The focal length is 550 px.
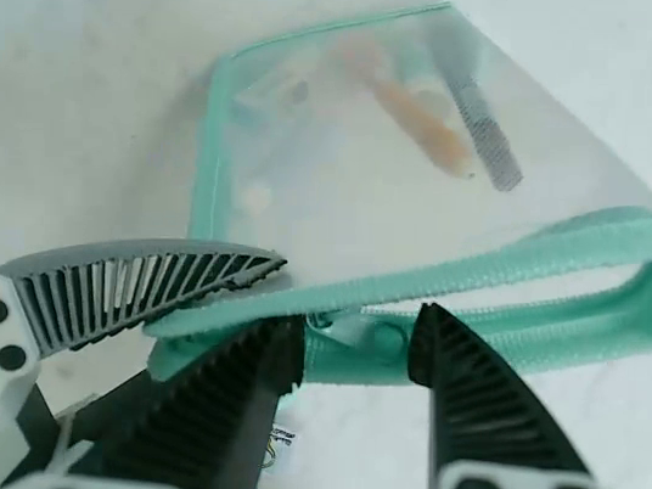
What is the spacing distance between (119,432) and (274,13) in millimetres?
217

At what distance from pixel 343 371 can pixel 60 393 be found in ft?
0.619

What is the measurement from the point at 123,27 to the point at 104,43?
0.012m

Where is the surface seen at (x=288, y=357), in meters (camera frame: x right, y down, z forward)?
(-0.009, 0.026, 0.127)

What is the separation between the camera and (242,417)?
0.100 metres

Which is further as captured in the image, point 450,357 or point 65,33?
point 65,33

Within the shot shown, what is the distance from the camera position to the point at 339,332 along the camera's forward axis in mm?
146

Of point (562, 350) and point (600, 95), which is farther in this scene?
point (600, 95)

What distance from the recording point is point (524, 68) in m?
0.258

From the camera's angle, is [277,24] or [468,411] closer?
[468,411]

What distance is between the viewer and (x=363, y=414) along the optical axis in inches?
10.90

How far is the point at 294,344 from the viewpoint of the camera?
129 millimetres

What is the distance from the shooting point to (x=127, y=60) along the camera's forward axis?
258 millimetres

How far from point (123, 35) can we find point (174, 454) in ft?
0.736

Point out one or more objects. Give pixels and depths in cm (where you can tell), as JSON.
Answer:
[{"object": "green zip strip", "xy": [499, 274], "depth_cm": 12.7}, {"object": "grey stick", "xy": [481, 123]}, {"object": "orange stick", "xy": [420, 117]}]

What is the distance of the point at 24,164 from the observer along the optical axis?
26.1 centimetres

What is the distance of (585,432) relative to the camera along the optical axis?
0.281 meters

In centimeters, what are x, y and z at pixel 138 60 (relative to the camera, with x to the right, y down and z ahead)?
(-8.8, -8.6, 25.8)
